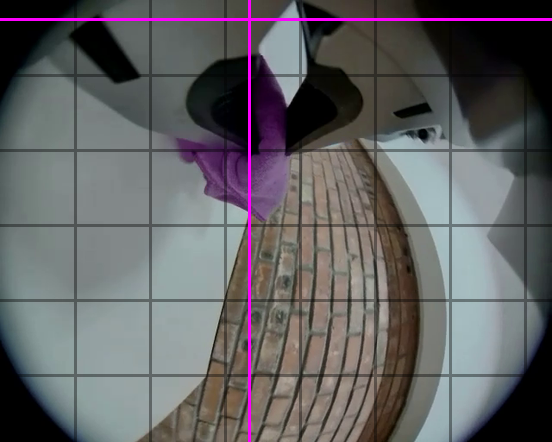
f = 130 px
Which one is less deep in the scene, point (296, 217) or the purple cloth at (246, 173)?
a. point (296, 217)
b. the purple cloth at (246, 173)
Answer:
b
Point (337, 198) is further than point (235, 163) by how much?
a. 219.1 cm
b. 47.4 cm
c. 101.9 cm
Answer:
b
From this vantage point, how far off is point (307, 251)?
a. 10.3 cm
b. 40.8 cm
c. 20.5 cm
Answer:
b
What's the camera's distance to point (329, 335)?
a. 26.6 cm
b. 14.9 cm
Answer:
a
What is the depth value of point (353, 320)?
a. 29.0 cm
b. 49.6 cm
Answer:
a
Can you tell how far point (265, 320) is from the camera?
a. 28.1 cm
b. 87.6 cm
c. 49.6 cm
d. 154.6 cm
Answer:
a
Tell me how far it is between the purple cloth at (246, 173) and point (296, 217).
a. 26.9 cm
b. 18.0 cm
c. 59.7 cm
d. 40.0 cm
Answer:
d
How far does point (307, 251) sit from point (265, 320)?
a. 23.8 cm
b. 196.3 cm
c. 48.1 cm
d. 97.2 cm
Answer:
a
